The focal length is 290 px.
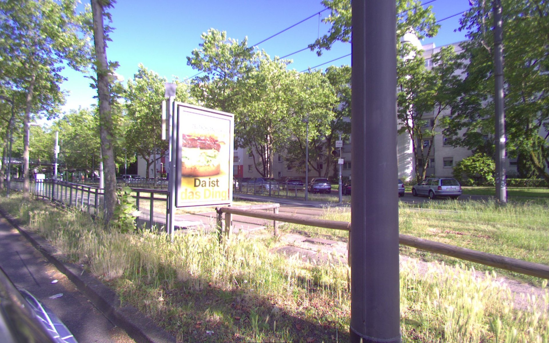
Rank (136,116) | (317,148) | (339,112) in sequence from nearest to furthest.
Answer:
(136,116) → (339,112) → (317,148)

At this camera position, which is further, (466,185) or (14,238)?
(466,185)

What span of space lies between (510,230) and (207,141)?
6.80m

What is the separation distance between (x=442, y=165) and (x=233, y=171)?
131ft

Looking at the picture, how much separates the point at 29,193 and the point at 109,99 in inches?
594

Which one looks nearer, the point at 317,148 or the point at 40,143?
the point at 317,148

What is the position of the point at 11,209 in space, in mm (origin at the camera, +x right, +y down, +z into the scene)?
(-9996, 1447, 11006)

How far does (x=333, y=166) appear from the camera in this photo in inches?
1723

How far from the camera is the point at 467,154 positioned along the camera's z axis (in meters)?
36.6

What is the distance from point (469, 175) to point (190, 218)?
1352 inches

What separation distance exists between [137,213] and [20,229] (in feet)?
14.3

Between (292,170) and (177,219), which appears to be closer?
(177,219)

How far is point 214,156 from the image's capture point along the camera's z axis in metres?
5.92

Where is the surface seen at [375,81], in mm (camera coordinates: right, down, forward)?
(717, -592, 1941)

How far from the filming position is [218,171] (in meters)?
6.00

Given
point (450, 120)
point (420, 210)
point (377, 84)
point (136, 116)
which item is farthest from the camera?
point (450, 120)

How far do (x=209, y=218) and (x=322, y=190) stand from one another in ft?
57.9

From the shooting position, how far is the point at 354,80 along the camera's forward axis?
207 centimetres

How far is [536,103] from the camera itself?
18722 mm

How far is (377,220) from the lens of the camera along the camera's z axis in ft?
27.3

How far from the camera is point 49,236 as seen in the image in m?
6.47

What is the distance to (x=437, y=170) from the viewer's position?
38.5 meters

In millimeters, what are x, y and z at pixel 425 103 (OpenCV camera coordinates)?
(15115, -6335, 27834)
